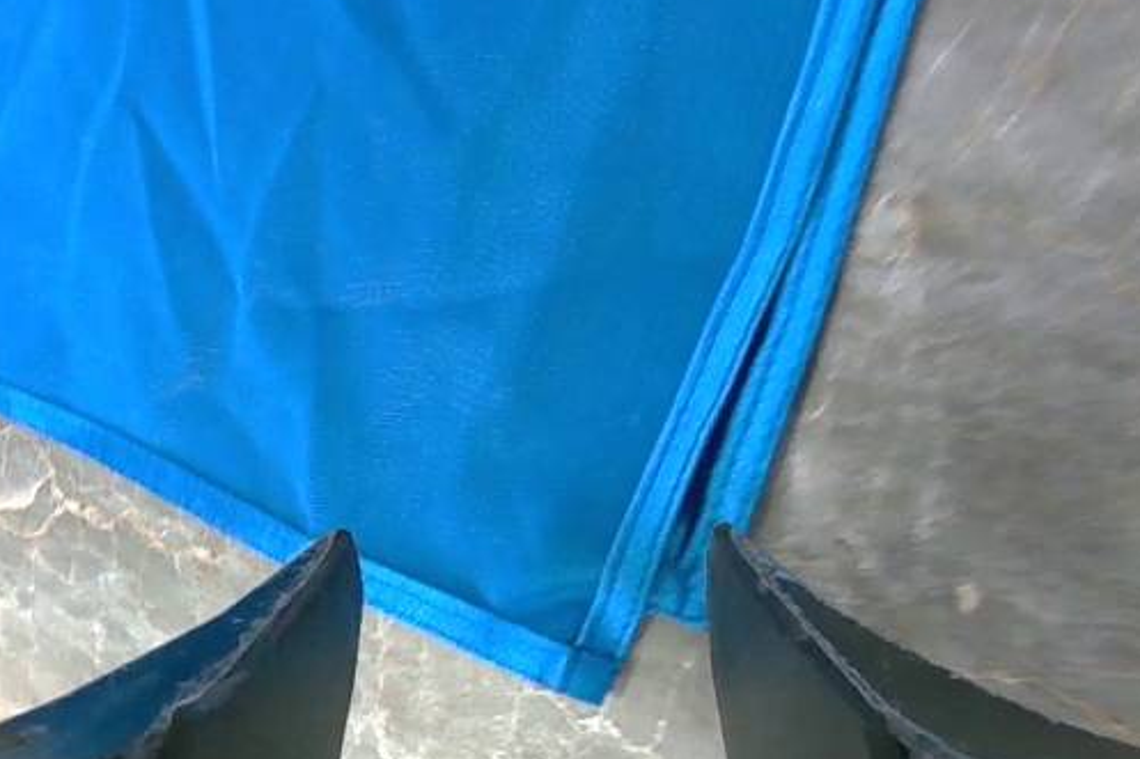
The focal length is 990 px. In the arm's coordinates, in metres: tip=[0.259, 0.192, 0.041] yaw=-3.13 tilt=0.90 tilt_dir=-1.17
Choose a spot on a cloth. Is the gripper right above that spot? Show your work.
Cloth: at (329, 186)
Where the gripper would land: (618, 521)
Error right in the image ~ -0.063 m
Error up in the image ~ 0.065 m
Image right, in the arm's axes = (cos(yaw), sin(yaw)) = (cos(-3.13), sin(-3.13)) = (-1.000, -0.012)
Image up, in the arm's axes = (-sin(yaw), cos(yaw)) = (0.012, -1.000)
Move = error right * image right + error up * image up = -0.063 * (-1.000, -0.012) + 0.065 * (0.012, -1.000) = (0.064, -0.064) m
Goal = tip + move = (0.259, 0.192) + (0.064, -0.064) = (0.323, 0.128) m
Length of the move = sqrt(0.064**2 + (-0.064)**2) = 0.091 m
Lined up (within 0.02 m)? 0.091 >= 0.02, so no
